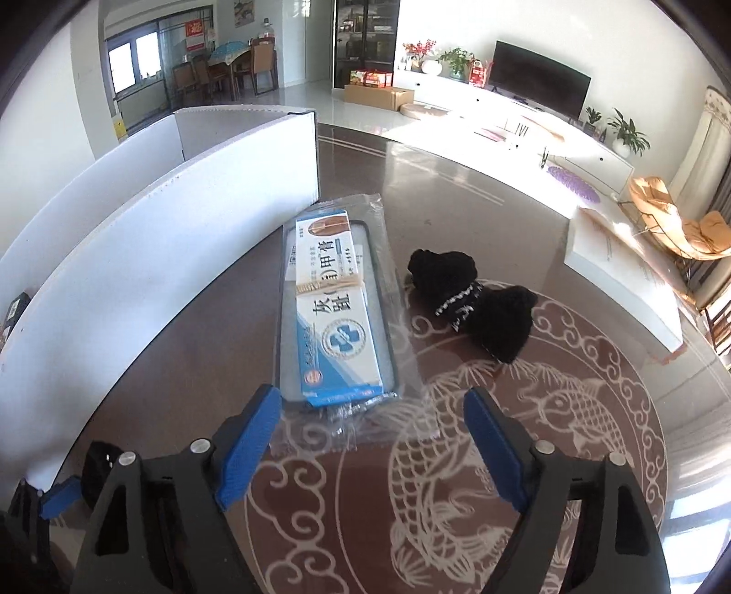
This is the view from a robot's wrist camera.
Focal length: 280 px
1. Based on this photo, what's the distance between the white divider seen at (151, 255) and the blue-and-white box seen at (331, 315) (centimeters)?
13.4 cm.
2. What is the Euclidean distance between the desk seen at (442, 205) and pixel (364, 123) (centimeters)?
212.5 cm.
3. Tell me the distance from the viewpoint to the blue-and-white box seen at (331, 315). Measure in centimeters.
15.7 cm.
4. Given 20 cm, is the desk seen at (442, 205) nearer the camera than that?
Nope.
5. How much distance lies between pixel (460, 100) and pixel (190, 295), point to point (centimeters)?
279.6 cm.
